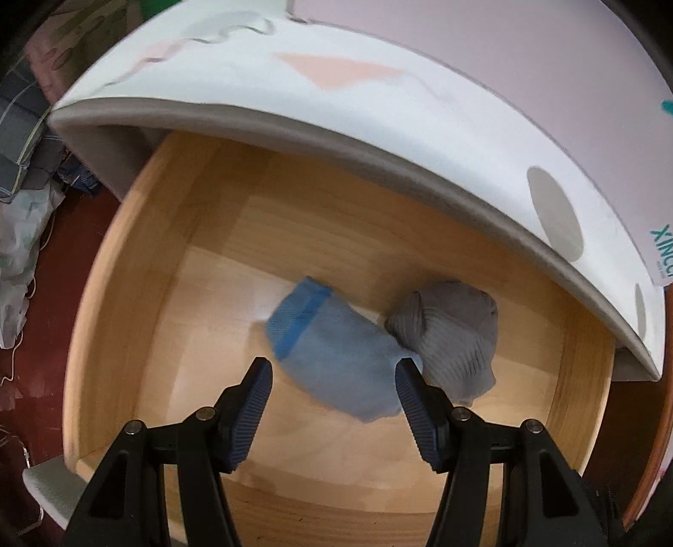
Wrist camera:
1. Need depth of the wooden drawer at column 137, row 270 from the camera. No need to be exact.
0.12 meters
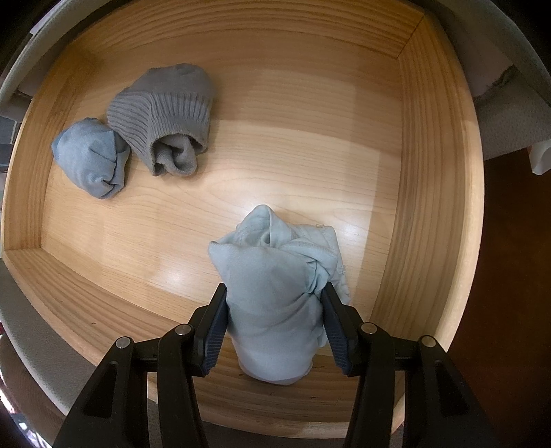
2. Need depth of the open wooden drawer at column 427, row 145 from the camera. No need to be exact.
0.10 meters
